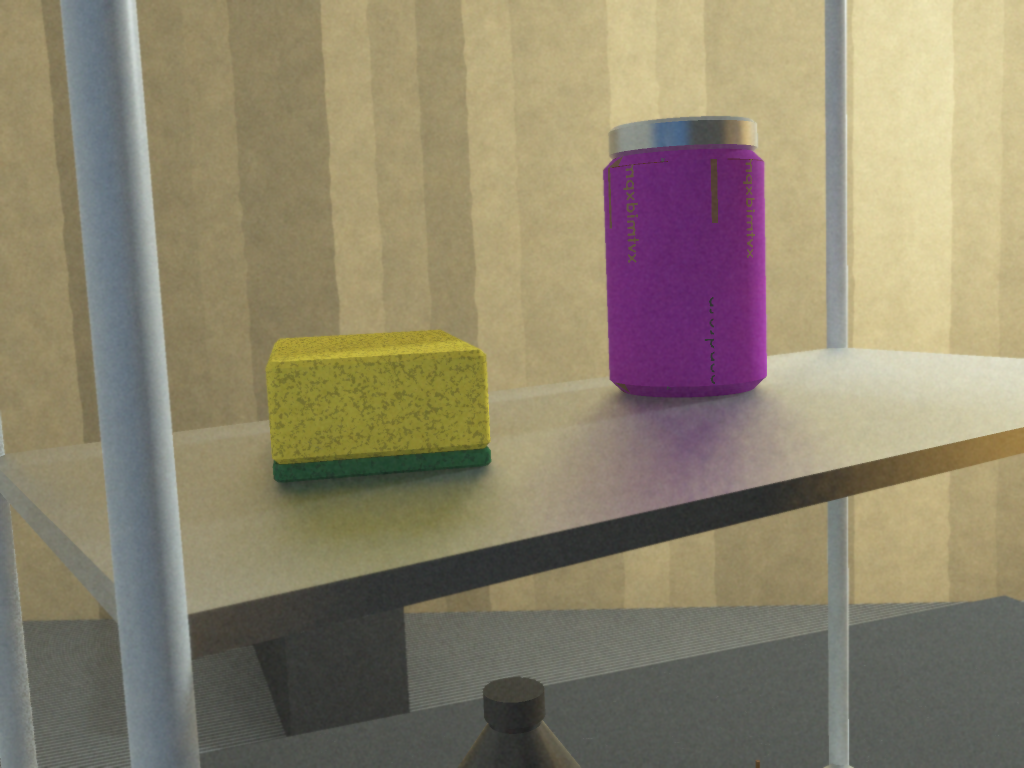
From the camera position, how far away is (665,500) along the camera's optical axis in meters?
0.300

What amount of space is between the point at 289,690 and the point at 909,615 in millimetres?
1667

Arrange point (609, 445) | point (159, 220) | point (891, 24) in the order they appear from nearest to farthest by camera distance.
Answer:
point (609, 445) → point (891, 24) → point (159, 220)

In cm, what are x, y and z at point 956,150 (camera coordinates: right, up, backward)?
(129.6, 68.1, -305.1)

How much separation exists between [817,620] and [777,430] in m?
2.907

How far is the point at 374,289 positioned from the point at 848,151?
4.818ft

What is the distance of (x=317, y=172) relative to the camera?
317.4 cm

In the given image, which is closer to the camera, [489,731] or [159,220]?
[489,731]

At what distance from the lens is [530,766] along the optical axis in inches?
19.39

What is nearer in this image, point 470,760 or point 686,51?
point 470,760

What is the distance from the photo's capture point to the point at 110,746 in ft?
8.162

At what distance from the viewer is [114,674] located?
9.614ft

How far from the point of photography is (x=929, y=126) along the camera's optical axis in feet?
9.999

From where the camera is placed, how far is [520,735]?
498 mm

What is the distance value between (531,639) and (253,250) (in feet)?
4.740

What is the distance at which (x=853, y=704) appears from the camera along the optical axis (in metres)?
0.853

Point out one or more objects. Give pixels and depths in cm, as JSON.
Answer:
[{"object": "sponge", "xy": [376, 405], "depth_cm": 34.9}]

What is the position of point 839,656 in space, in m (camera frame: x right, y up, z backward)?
(0.227, -0.189, -0.726)
